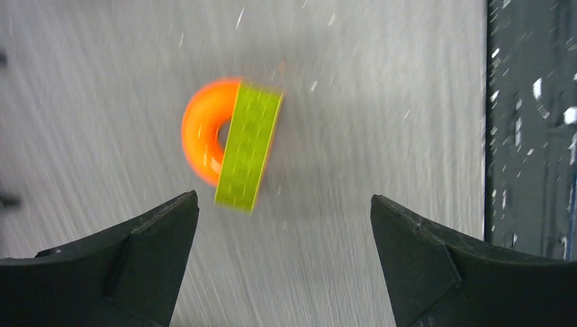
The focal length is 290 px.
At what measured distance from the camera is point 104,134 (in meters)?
0.266

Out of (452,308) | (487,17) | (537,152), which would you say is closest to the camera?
(452,308)

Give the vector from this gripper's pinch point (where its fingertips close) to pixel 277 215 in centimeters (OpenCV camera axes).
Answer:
(-0.7, 2.9, 12.3)

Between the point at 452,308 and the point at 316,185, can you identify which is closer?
the point at 452,308

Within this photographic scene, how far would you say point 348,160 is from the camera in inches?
9.86

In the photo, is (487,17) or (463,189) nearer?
(487,17)

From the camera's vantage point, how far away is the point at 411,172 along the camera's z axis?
248mm

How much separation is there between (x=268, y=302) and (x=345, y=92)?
221 mm

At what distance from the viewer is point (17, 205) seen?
0.299 meters

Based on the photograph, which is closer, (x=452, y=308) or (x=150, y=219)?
(x=452, y=308)

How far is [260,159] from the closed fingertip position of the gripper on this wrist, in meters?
0.080

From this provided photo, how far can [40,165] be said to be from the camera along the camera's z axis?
0.927ft

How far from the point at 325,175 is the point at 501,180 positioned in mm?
145

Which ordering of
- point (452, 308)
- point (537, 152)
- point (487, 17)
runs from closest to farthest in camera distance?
1. point (452, 308)
2. point (487, 17)
3. point (537, 152)

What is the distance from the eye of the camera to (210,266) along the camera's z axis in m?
0.297

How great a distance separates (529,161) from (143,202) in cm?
33.9

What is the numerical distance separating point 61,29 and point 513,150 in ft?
1.257

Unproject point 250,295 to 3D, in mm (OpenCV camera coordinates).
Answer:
(-39, 134, 303)

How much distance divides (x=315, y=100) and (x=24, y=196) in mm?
307

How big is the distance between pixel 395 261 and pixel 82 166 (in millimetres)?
292

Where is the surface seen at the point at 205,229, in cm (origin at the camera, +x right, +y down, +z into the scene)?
(-8.1, 6.2, 28.5)

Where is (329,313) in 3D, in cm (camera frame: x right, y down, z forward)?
(4.2, 15.2, 29.9)

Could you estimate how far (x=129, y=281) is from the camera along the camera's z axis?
8.5 cm

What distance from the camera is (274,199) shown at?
268 millimetres

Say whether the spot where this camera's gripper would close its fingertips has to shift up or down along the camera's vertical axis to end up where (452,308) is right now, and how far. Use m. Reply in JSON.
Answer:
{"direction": "down", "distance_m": 0.019}

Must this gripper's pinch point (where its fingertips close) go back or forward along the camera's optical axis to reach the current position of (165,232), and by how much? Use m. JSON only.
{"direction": "back", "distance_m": 0.040}

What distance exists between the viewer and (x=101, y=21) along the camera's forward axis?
23.7 cm
